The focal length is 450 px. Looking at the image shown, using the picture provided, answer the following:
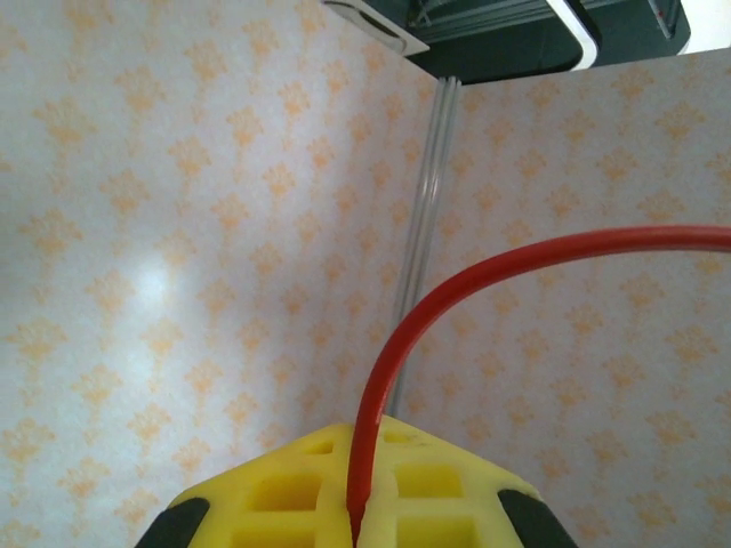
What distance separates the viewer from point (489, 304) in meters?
0.83

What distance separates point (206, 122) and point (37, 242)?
0.819ft

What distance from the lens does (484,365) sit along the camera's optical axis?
82.7 cm

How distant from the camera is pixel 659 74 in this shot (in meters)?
0.66

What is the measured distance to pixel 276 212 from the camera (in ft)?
2.30

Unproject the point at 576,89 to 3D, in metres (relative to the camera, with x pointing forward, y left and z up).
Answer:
(0.739, -0.358, 0.308)

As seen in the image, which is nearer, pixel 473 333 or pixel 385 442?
pixel 385 442

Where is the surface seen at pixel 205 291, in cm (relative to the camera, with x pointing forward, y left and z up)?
(64.0, 22.1, -2.4)

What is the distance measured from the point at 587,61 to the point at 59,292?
3.10 meters

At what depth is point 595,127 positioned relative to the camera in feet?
2.35

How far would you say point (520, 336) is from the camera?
2.576 ft

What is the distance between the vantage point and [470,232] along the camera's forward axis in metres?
0.87

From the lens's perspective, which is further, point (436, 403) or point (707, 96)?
point (436, 403)

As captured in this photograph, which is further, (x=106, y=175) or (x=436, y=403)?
(x=436, y=403)

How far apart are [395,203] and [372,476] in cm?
83.5

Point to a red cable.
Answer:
(516, 258)

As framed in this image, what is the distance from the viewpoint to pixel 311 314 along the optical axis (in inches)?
30.97

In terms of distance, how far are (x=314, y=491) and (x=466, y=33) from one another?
150.34 inches
